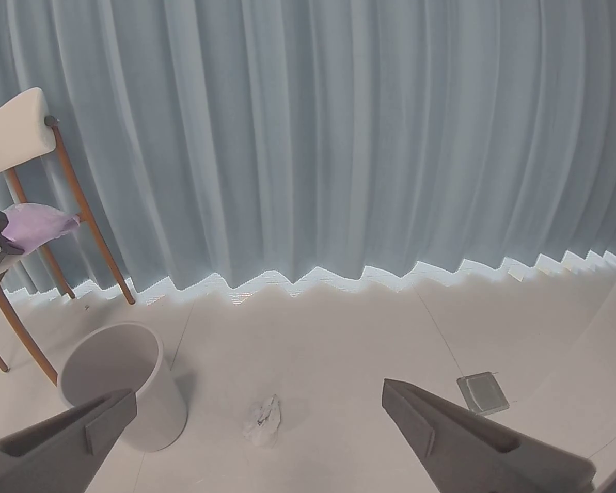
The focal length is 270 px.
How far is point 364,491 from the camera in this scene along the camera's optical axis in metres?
0.407

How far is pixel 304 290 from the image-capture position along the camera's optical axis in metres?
0.960

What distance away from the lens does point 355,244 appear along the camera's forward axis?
91.1 centimetres

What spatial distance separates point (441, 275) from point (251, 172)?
81.8 centimetres

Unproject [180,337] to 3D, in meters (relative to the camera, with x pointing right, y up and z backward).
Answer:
(-0.393, -0.287, -0.743)

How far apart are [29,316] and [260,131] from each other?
4.071ft

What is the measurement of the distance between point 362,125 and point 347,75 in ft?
0.454

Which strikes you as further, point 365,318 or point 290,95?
point 365,318

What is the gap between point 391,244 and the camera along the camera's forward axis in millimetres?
940

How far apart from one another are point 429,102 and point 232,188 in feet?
2.053

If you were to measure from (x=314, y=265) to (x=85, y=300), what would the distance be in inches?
38.41

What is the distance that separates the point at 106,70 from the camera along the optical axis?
56.2cm

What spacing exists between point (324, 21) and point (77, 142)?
0.779 m

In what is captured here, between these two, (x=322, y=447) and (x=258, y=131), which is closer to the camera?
(x=322, y=447)

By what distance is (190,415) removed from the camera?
20.71 inches

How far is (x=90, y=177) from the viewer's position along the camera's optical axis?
25.79 inches

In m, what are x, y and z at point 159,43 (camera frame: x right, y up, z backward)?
(-0.374, 0.562, -0.551)

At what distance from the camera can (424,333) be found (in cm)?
78.0

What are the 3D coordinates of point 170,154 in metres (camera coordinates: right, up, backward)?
(-0.400, 0.283, -0.709)

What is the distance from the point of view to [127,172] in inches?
28.57

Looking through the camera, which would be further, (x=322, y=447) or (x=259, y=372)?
(x=259, y=372)
